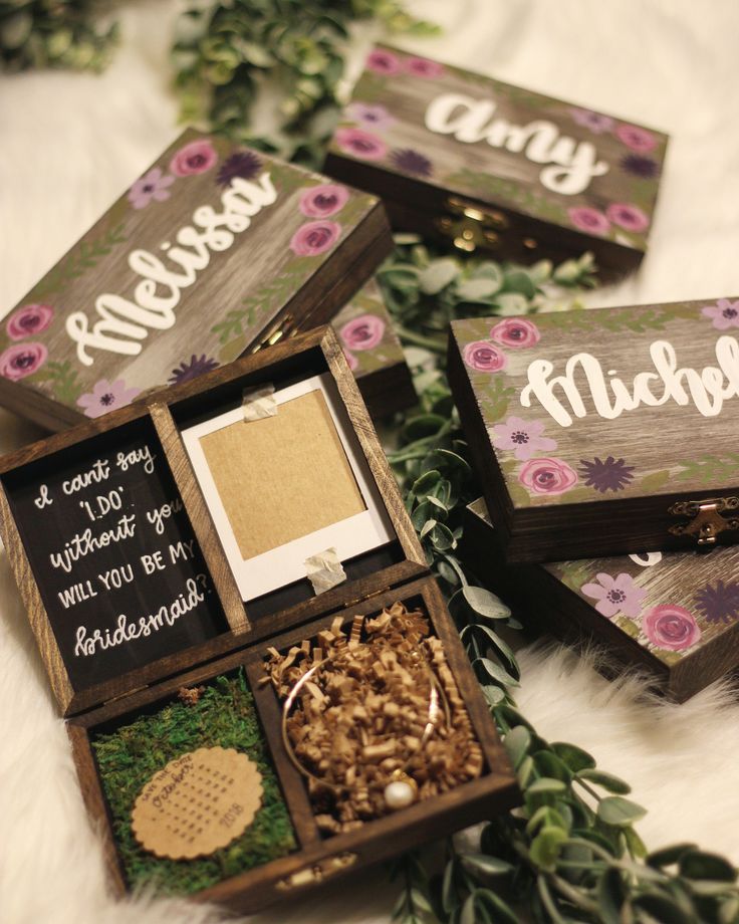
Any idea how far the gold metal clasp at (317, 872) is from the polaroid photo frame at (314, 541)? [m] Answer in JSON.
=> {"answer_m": 0.150}
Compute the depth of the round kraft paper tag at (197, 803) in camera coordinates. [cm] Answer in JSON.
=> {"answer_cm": 57.4}
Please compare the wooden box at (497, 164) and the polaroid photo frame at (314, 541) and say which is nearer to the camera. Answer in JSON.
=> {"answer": "polaroid photo frame"}
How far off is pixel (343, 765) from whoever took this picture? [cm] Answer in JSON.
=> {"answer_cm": 56.4}
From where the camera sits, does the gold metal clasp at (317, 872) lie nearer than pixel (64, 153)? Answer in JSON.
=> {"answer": true}
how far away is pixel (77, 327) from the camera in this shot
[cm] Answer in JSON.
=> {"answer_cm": 69.8}
